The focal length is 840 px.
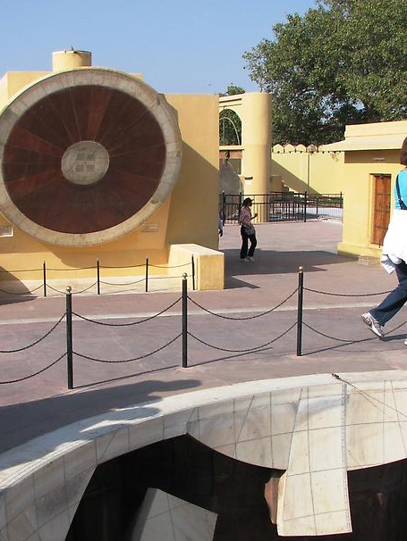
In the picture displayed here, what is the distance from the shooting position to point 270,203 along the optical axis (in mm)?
33674

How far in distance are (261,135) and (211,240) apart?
53.8ft

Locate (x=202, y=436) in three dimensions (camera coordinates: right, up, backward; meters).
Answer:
(-0.01, -1.44, -7.25)

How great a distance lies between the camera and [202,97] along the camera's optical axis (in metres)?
14.9

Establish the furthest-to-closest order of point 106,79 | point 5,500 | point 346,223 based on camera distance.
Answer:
point 346,223 → point 106,79 → point 5,500

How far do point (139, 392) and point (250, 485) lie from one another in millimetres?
1679

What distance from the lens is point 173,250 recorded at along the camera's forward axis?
14.5 meters

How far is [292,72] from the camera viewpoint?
38107mm

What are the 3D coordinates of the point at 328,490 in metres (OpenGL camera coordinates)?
(1.21, -2.12, -8.04)

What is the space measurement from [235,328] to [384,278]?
219 inches

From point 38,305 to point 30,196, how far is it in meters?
1.89

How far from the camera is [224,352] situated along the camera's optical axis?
9.22 meters

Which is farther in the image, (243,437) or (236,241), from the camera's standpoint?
(236,241)

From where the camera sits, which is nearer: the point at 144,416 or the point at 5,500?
the point at 5,500

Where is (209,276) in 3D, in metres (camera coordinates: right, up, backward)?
(0.10, -0.09, -13.44)

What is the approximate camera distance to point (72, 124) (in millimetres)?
13092

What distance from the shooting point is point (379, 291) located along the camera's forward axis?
13616mm

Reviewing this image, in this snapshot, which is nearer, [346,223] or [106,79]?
[106,79]

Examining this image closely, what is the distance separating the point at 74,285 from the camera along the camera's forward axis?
540 inches

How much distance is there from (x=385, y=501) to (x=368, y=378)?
67.4 inches

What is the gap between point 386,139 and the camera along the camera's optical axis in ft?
56.3

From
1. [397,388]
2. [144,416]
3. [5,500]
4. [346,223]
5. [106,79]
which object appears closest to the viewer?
[5,500]

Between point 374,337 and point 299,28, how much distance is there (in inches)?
1182
